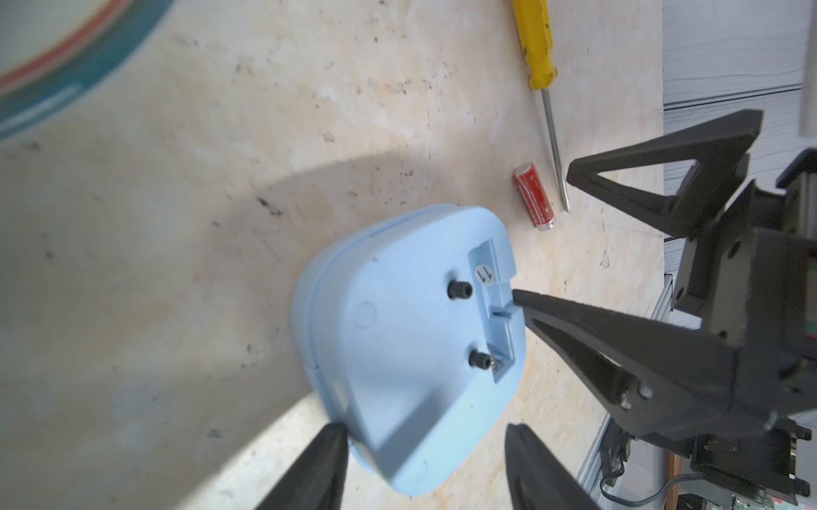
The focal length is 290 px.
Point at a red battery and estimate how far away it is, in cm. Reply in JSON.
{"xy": [526, 177], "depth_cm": 17.7}
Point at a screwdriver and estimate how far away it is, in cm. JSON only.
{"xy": [529, 30], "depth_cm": 16.9}
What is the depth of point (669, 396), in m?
0.10
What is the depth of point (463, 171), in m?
0.15
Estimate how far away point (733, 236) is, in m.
0.13
